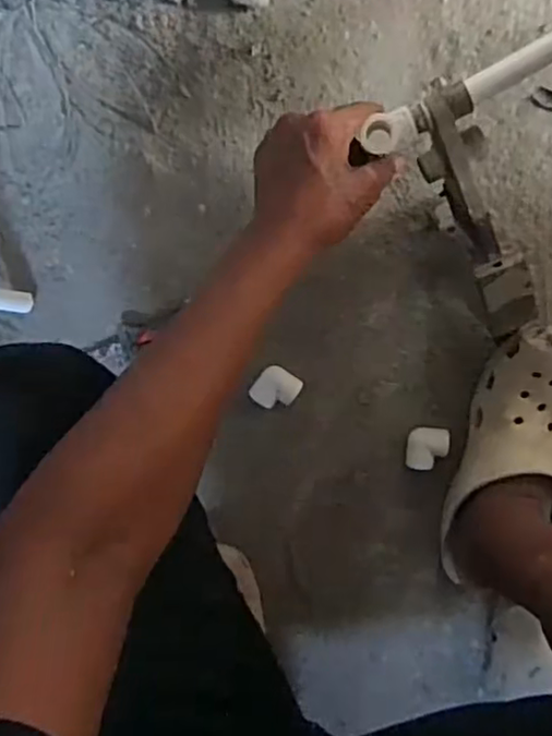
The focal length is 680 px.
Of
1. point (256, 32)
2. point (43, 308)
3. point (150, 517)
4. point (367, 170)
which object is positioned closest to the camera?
point (150, 517)

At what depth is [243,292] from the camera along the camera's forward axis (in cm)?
44.0

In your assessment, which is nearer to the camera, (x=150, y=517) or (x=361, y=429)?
(x=150, y=517)

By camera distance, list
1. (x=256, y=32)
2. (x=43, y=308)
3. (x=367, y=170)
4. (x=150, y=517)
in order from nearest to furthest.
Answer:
(x=150, y=517), (x=367, y=170), (x=256, y=32), (x=43, y=308)

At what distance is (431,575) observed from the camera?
2.407ft

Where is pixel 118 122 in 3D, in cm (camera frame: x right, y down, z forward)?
(-15.6, -24.3, 66.5)

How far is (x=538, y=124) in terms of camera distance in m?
0.637

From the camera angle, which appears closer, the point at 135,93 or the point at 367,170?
the point at 367,170

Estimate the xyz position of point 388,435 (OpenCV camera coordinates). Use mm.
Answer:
(118, 71, 712)

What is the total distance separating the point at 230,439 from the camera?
74.2cm

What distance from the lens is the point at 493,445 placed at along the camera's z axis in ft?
2.137

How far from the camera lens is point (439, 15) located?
2.035ft

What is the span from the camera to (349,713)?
766 mm

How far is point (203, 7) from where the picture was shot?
2.059 feet

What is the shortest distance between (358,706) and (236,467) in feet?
0.965

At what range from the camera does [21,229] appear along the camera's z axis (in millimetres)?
703

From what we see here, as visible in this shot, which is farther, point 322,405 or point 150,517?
point 322,405

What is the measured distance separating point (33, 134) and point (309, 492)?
0.465 m

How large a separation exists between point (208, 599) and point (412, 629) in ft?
1.180

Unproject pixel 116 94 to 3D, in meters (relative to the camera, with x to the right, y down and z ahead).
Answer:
(-0.157, -0.269, 0.660)

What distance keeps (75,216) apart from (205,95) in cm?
18.1

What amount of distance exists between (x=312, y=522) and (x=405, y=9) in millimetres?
526

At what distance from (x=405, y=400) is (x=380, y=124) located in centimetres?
30.6
